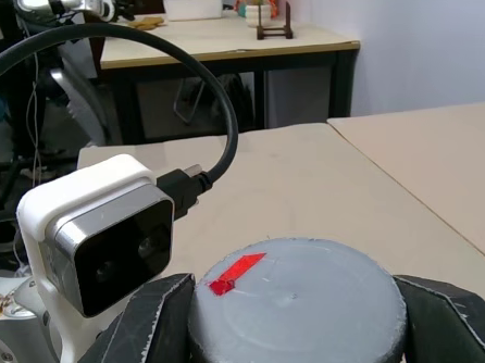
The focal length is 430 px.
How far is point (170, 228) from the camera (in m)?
0.16
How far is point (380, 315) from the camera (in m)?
0.09
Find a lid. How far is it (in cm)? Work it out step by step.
Location: (296, 314)
Edge pixels: (190, 329), (405, 329)
Size in the image = 405 - 190 = 215 px
Actual size ~ 4.4 cm
Depth = focal length * actual size / size in the image = 430 * 4.4 / 215 = 8.8 cm
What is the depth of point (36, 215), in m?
0.13
